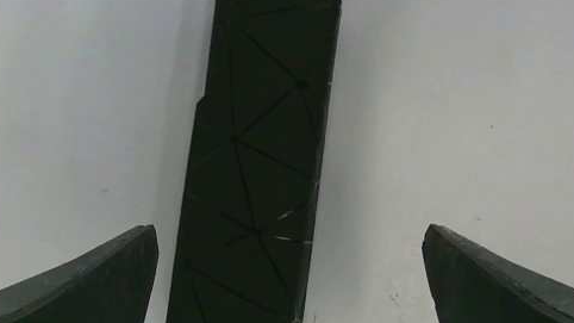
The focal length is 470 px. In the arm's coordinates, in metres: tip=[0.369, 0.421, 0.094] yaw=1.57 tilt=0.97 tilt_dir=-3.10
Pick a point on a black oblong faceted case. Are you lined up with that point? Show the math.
Black oblong faceted case: at (263, 135)
Spot straight below the gripper: (295, 235)
Offset right in the image ≈ -0.012 m
Offset up in the image ≈ 0.040 m
Image right, in the arm's axes = (cos(yaw), sin(yaw)) = (cos(1.57), sin(1.57)) = (0.001, 1.000)
Image up, in the arm's axes = (-sin(yaw), cos(yaw)) = (-1.000, 0.001)
Move = offset right * image right + offset up * image up = -0.012 * (0.001, 1.000) + 0.040 * (-1.000, 0.001) = (-0.040, -0.012) m
Goal = tip + move = (0.369, 0.421) + (-0.040, -0.012) = (0.329, 0.409) m
Length of the move = sqrt((-0.040)^2 + (-0.012)^2) = 0.042 m
Lined up (within 0.02 m)? 0.042 >= 0.02, so no
